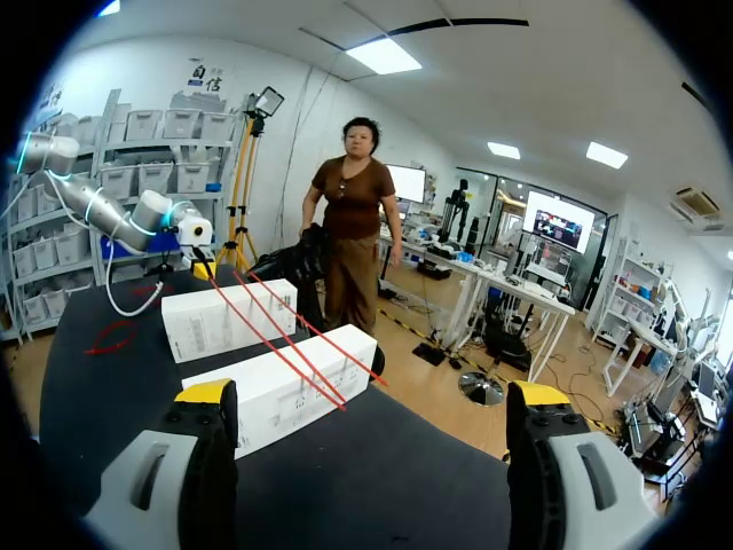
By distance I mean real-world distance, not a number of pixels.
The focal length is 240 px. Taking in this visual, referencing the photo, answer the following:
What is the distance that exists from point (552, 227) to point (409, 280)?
227.5cm

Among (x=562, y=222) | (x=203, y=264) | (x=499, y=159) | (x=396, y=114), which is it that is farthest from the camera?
(x=499, y=159)

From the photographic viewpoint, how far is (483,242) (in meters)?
5.247

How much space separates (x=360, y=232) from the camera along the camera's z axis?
4.377 feet

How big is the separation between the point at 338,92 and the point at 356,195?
7.735 feet

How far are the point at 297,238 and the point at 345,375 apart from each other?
280.2cm

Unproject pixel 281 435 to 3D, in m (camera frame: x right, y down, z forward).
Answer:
(-0.125, 0.213, 0.264)

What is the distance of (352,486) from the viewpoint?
8.67 inches

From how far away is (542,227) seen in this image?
1588mm

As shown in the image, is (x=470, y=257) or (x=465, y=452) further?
(x=470, y=257)

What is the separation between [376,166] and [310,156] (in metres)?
1.804

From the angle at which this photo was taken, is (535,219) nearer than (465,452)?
No

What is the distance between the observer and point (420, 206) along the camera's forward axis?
493.1 centimetres

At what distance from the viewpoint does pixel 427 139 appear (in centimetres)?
422.2

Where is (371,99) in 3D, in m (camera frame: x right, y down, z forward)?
(-0.014, -2.686, 2.845)

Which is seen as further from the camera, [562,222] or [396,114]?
[396,114]

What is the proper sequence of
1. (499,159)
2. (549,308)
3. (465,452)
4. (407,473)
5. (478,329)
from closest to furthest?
(407,473)
(465,452)
(549,308)
(478,329)
(499,159)

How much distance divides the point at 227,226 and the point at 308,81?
1.948 meters

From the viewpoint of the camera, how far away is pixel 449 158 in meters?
5.132

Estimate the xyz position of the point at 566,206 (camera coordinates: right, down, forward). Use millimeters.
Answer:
(1515, -576, 1372)

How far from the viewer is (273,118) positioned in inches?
79.17

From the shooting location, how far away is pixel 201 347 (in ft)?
1.149

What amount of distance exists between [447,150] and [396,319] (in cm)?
457.9
